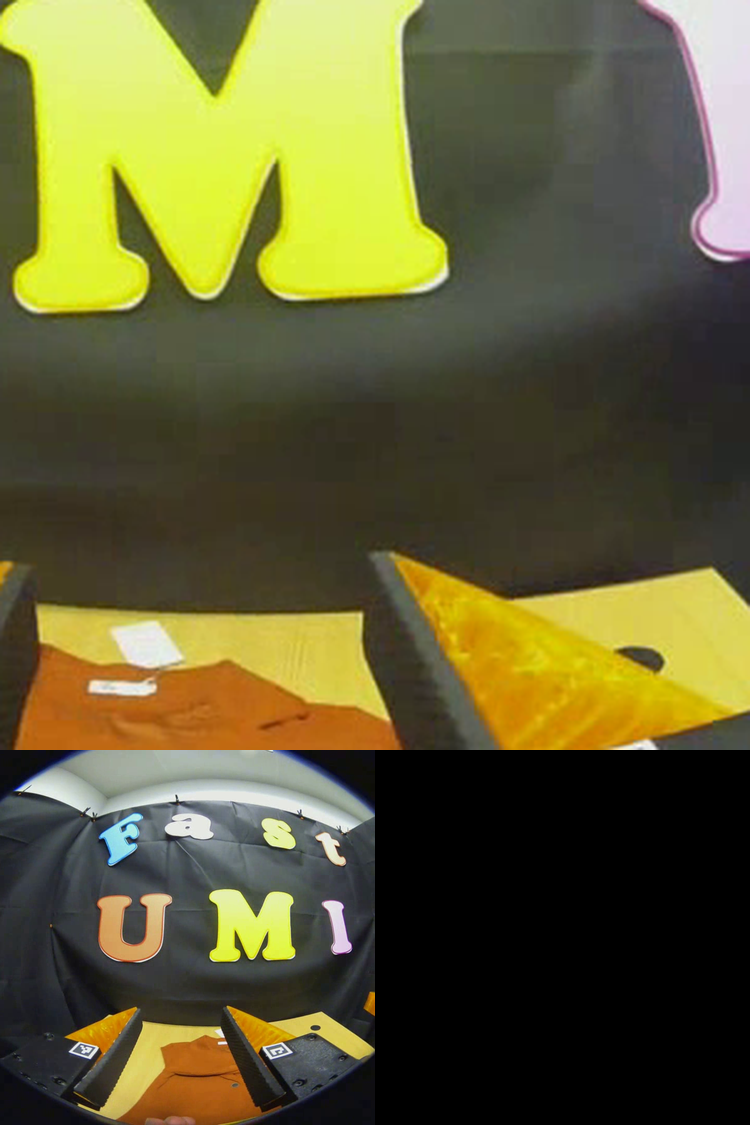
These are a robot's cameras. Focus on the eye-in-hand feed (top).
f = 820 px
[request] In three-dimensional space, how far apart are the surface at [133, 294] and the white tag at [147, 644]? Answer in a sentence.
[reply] The 3D distance between the surface at [133, 294] and the white tag at [147, 644] comes to 378 millimetres.
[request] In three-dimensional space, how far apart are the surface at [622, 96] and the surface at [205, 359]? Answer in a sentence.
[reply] The 3D distance between the surface at [622, 96] and the surface at [205, 359] comes to 459 millimetres.
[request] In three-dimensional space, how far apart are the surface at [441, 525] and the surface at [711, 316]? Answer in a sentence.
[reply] The 3D distance between the surface at [441, 525] and the surface at [711, 316] comes to 335 millimetres.
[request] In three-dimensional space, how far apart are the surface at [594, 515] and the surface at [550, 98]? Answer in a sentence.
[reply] The 3D distance between the surface at [594, 515] and the surface at [550, 98] comes to 445 millimetres.
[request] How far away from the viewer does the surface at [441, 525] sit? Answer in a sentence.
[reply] The depth of the surface at [441, 525] is 751 millimetres.
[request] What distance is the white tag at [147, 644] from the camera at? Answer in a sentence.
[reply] In camera coordinates, the white tag at [147, 644] has a depth of 704 millimetres.
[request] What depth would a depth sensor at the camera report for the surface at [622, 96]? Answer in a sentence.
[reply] Along the camera's viewing axis, the surface at [622, 96] is 664 millimetres out.
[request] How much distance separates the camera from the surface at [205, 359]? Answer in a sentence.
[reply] From the viewpoint of this photo, the surface at [205, 359] is 671 millimetres away.
